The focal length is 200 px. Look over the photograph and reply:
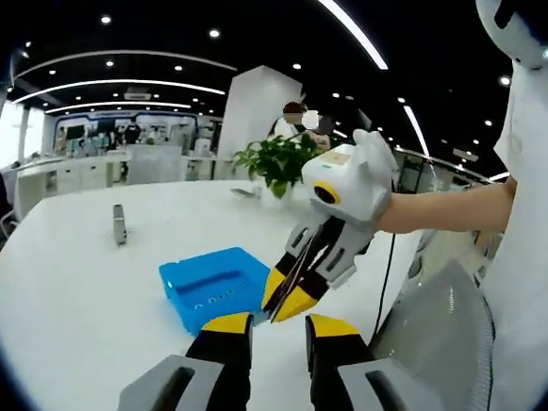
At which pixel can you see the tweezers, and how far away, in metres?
(298,270), 0.189 metres

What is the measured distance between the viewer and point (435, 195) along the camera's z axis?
189 mm

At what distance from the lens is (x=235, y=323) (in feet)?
0.29

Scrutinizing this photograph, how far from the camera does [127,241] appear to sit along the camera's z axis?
1.309ft

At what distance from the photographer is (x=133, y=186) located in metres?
0.86

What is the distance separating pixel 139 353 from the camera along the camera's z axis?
15.8cm

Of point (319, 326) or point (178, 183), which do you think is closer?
point (319, 326)

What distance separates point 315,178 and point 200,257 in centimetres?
25.9

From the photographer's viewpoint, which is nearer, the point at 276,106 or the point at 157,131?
the point at 276,106

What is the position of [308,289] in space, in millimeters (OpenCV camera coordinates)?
(33, 80, 174)

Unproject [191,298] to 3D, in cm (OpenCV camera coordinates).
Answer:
(-13.9, 15.3, 28.6)

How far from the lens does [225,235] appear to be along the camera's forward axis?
1.771 ft

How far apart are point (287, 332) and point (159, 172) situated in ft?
5.45

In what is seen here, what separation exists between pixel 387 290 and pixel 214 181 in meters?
1.09

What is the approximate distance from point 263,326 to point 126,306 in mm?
228

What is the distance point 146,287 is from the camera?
281mm

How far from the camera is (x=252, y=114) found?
286.5cm

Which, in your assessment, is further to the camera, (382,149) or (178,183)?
(178,183)
